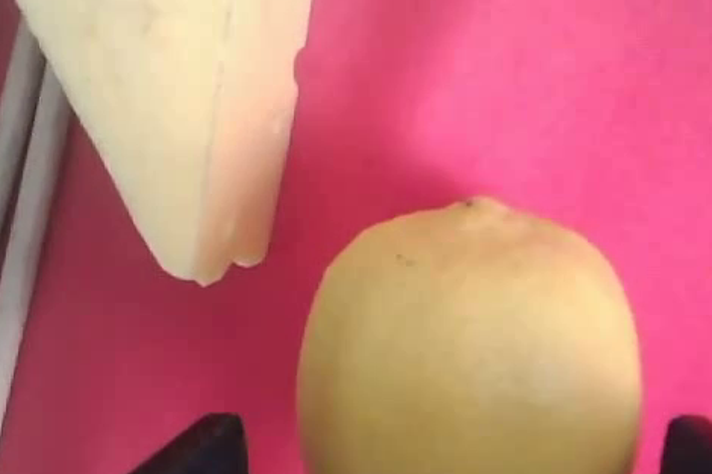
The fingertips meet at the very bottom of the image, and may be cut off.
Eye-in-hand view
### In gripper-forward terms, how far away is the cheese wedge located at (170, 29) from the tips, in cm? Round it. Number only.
3

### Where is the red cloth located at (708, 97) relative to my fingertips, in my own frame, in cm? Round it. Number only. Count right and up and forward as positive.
5, 5, 4

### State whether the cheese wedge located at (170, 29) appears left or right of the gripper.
left

